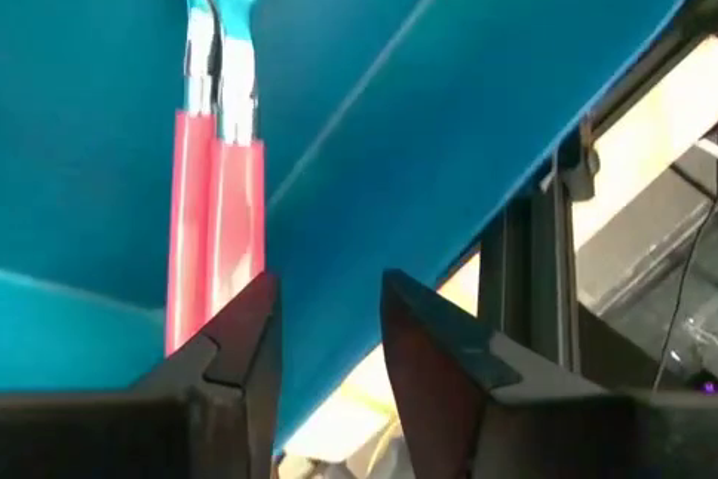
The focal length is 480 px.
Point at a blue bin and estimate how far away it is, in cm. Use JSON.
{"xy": [444, 51], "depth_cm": 14.9}
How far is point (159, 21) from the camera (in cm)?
12.9
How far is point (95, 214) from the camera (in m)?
0.15
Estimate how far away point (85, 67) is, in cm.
12.9
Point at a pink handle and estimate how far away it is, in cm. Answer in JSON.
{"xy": [236, 205], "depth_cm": 12.3}
